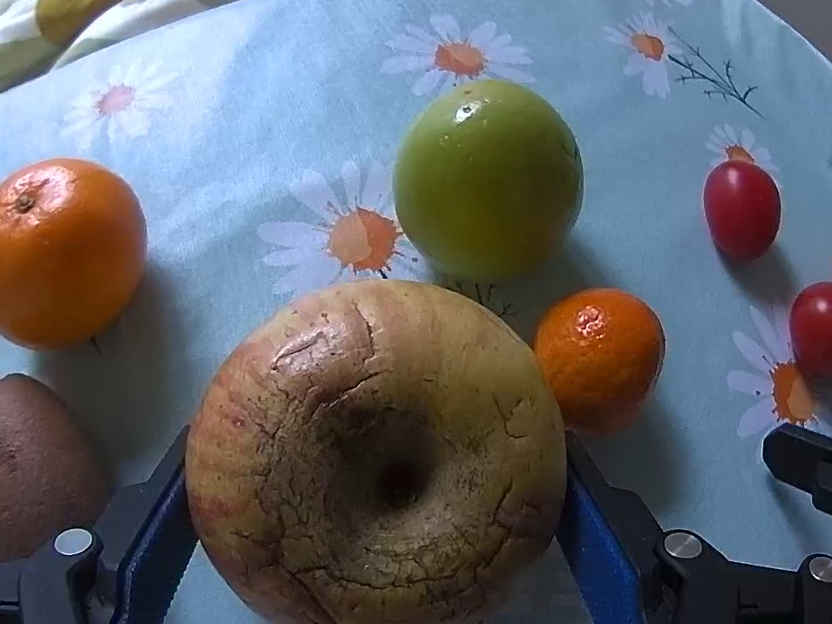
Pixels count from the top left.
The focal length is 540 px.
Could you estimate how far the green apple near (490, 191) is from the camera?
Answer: 12.5 cm
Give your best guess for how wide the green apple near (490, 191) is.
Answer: 5.2 cm
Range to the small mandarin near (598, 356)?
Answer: 11.5 cm
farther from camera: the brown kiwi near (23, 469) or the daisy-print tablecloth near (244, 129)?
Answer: The daisy-print tablecloth
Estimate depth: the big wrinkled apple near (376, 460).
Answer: 8.1 cm
